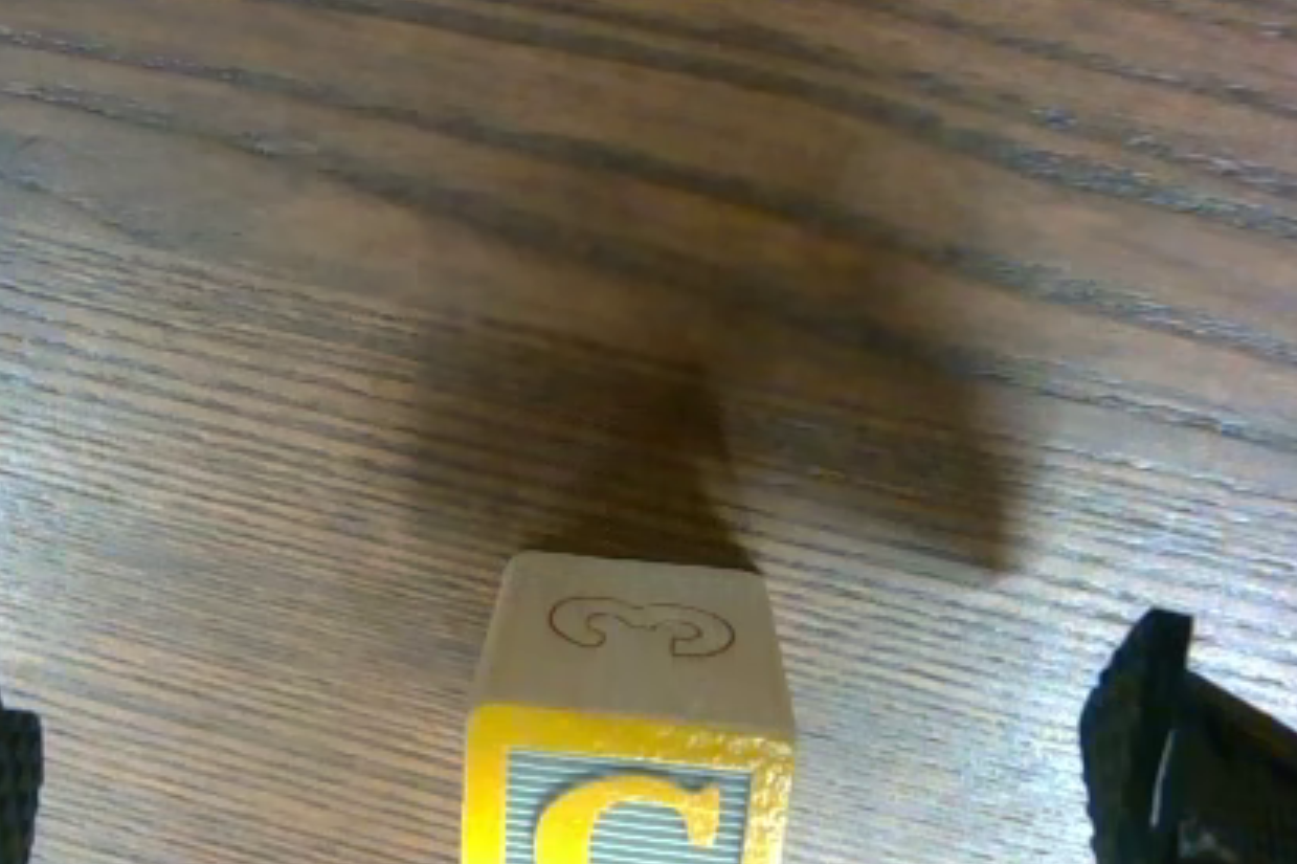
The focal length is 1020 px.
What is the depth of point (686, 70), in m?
0.102
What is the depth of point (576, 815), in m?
0.094
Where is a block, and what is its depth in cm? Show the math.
Pixel: (632, 730)
Edge pixels: (466, 740), (792, 755)
Apparent size = sqrt((792 - 466)^2 + (755 - 740)^2) = 326 px
True size ≈ 2.9 cm
Depth = focal length * true size / apparent size = 1020 * 2.9 / 326 = 9.1 cm
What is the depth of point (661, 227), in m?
0.107
